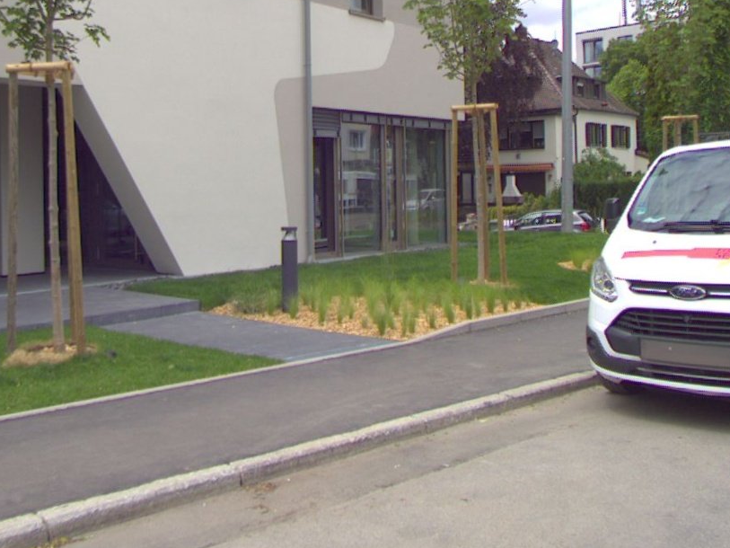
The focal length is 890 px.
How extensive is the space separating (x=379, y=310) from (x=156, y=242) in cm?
489

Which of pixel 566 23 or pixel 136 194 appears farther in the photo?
pixel 566 23

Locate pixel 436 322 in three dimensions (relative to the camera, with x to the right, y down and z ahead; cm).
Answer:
(72, 47, 962)

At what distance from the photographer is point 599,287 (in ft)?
22.6

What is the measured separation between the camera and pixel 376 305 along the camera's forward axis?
9.81m

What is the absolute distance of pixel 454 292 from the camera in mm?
10905

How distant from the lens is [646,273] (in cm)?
647

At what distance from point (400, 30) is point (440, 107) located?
6.75 ft

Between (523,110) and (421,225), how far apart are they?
2443 cm

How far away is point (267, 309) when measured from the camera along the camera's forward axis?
10.5 m

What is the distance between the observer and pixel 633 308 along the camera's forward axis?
6511 millimetres

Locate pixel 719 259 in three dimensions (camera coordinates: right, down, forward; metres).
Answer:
(2.28, -0.11, 6.21)

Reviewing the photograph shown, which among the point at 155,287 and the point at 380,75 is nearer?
the point at 155,287

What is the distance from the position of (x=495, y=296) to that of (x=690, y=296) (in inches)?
171

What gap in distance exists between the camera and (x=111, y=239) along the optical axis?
59.5ft

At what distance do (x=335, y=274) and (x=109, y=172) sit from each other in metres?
3.56

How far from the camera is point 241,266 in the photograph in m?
13.2

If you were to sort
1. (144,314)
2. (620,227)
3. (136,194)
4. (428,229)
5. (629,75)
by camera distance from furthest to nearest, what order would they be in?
(629,75)
(428,229)
(136,194)
(144,314)
(620,227)

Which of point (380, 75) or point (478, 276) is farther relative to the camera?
point (380, 75)

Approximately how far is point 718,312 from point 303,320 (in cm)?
466

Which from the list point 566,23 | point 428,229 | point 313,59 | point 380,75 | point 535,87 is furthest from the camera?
point 535,87

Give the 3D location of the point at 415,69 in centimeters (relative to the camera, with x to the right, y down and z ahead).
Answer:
(101, -402, 1827)

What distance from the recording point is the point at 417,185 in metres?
19.8
